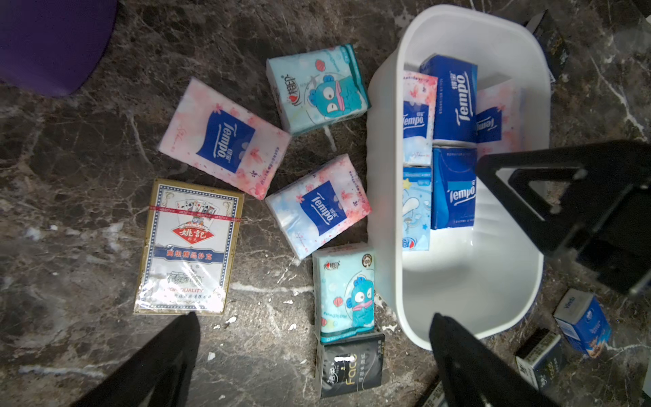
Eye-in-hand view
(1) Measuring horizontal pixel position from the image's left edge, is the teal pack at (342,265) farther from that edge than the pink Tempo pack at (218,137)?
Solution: yes
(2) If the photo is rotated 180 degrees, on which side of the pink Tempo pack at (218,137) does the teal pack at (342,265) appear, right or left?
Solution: left
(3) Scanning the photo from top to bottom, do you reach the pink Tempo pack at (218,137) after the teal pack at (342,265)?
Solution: no
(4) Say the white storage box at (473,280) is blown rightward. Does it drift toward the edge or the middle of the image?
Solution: the edge
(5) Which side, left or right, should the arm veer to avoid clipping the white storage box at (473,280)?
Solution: left
